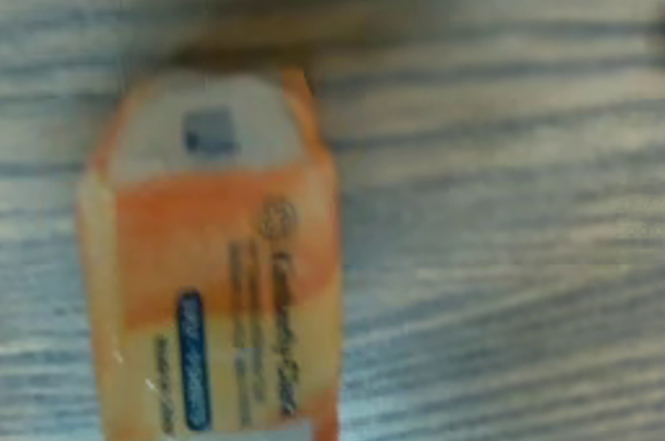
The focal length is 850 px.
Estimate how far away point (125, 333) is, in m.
0.08
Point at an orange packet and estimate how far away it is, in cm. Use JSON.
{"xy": [211, 224], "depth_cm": 7.8}
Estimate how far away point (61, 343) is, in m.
0.14
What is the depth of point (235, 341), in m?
0.08
